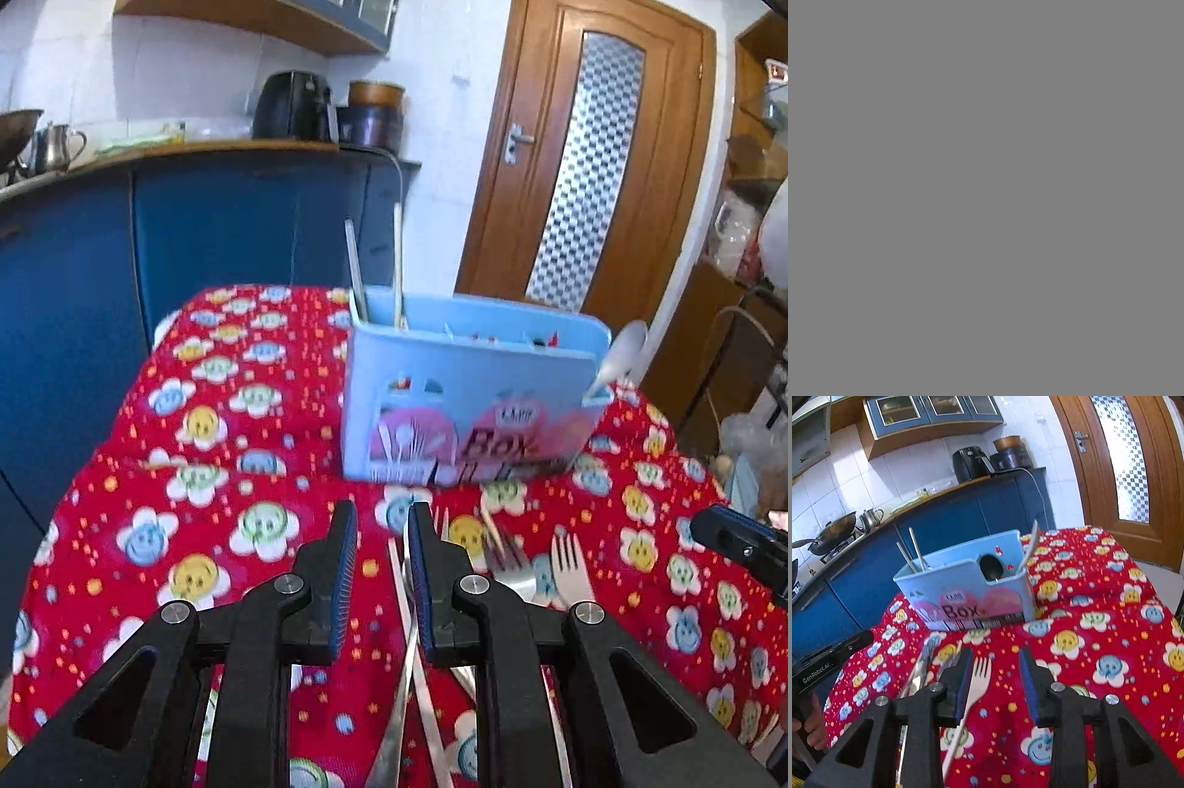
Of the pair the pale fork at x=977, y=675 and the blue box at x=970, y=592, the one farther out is the blue box.
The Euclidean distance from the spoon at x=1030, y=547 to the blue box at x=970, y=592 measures 4 inches.
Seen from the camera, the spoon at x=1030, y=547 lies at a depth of 8 inches.
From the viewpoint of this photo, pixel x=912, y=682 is 9 inches away.
